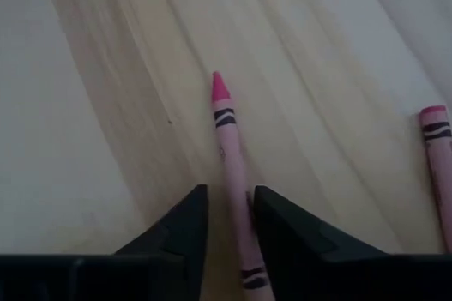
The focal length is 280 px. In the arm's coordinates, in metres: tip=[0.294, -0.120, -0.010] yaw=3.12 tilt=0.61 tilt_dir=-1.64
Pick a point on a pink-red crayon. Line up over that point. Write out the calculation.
Pink-red crayon: pixel (256, 283)
Going straight down, the gripper lands at: (232, 195)
Error right in the picture ≈ 0.009 m
Error up in the picture ≈ -0.032 m
Picture right, in the arm's axes = (cos(yaw), sin(yaw)) = (cos(3.12), sin(3.12)) = (-1.000, 0.022)
Picture up, in the arm's axes = (-sin(yaw), cos(yaw)) = (-0.022, -1.000)
Move = error right × picture right + error up × picture up = 0.009 × (-1.000, 0.022) + (-0.032) × (-0.022, -1.000) = (-0.008, 0.032) m
Goal = tip + move = (0.294, -0.120) + (-0.008, 0.032) = (0.286, -0.088) m
Length of the move = √((-0.008)² + 0.032²) = 0.033 m
Lined up before the move (within 0.02 m)? 0.033 ≥ 0.02, so no
